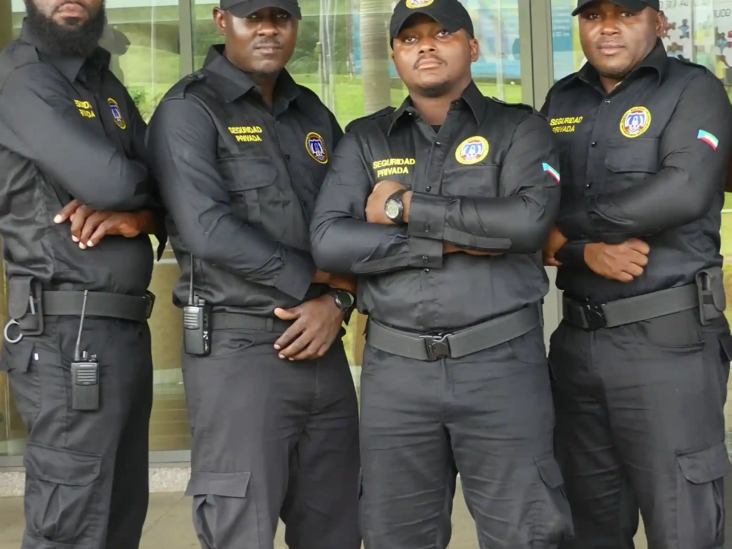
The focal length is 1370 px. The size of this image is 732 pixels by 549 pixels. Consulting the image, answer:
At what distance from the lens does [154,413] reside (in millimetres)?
7084

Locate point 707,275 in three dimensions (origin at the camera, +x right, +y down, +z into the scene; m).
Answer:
(0.91, 0.00, 3.59)

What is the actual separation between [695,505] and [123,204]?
1675 millimetres

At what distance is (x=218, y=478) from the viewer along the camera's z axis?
3.58 metres

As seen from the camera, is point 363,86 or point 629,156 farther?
point 363,86

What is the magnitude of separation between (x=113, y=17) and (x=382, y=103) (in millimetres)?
1432

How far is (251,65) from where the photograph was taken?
3749 millimetres

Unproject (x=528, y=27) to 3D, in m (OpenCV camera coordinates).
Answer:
(0.83, -1.25, 6.86)

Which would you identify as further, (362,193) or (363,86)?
(363,86)

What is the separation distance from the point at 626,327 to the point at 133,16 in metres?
4.12

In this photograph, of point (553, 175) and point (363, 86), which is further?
point (363, 86)

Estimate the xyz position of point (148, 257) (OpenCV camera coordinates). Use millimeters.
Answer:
(-608, -48, 3874)

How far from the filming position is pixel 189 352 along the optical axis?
3693mm

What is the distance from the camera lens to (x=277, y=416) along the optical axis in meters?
3.62

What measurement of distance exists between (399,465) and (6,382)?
13.6 ft

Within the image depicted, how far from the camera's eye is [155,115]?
374 centimetres

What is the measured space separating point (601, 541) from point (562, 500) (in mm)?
342

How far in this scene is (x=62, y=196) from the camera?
3737mm

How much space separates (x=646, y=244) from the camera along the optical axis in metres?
3.56

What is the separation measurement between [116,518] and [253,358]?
25.0 inches

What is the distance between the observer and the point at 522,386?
346 cm
